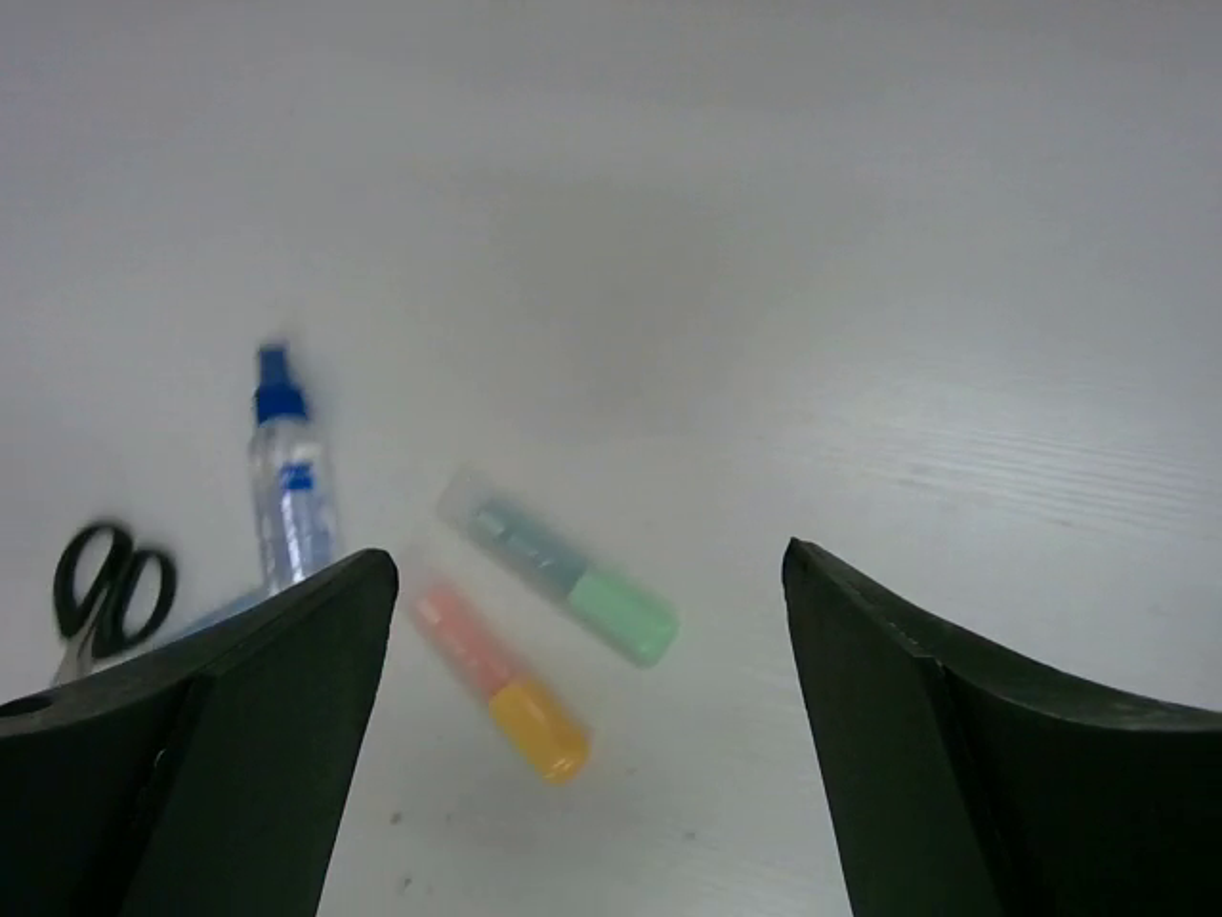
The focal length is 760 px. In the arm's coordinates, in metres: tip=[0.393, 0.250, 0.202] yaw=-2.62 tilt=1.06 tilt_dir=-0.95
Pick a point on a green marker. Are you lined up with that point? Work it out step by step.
Green marker: at (638, 621)
Going straight down, the gripper lands at: (675, 582)
Error right in the image: about -0.015 m
Error up in the image: about -0.016 m
Image right, in the arm's axes = (cos(yaw), sin(yaw)) = (cos(-2.62), sin(-2.62)) = (-0.867, -0.498)
Image up, in the arm's axes = (-sin(yaw), cos(yaw)) = (0.498, -0.867)
Move = error right * image right + error up * image up = -0.015 * (-0.867, -0.498) + (-0.016) * (0.498, -0.867) = (0.005, 0.021) m
Target = tip + move = (0.393, 0.250) + (0.005, 0.021) = (0.398, 0.271) m
Distance to move = sqrt(0.005^2 + 0.021^2) = 0.022 m
Lined up (within 0.02 m)? 0.022 >= 0.02, so no
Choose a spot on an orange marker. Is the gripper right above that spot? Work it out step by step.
Orange marker: at (524, 707)
Going straight down, the gripper lands at: (675, 582)
Error right in the image: about -0.063 m
Error up in the image: about -0.050 m
Image right, in the arm's axes = (cos(yaw), sin(yaw)) = (cos(-2.62), sin(-2.62)) = (-0.867, -0.498)
Image up, in the arm's axes = (-sin(yaw), cos(yaw)) = (0.498, -0.867)
Move = error right * image right + error up * image up = -0.063 * (-0.867, -0.498) + (-0.050) * (0.498, -0.867) = (0.030, 0.075) m
Target = tip + move = (0.393, 0.250) + (0.030, 0.075) = (0.423, 0.325) m
Distance to move = sqrt(0.030^2 + 0.075^2) = 0.081 m
Lined up (within 0.02 m)? 0.081 >= 0.02, so no
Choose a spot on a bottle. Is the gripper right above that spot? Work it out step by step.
Bottle: at (294, 514)
Going straight down, the gripper lands at: (675, 582)
Error right in the image: about -0.164 m
Error up in the image: about 0.031 m
Image right, in the arm's axes = (cos(yaw), sin(yaw)) = (cos(-2.62), sin(-2.62)) = (-0.867, -0.498)
Image up, in the arm's axes = (-sin(yaw), cos(yaw)) = (0.498, -0.867)
Move = error right * image right + error up * image up = -0.164 * (-0.867, -0.498) + 0.031 * (0.498, -0.867) = (0.158, 0.055) m
Target = tip + move = (0.393, 0.250) + (0.158, 0.055) = (0.551, 0.305) m
Distance to move = sqrt(0.158^2 + 0.055^2) = 0.167 m
Lined up (within 0.02 m)? 0.167 >= 0.02, so no
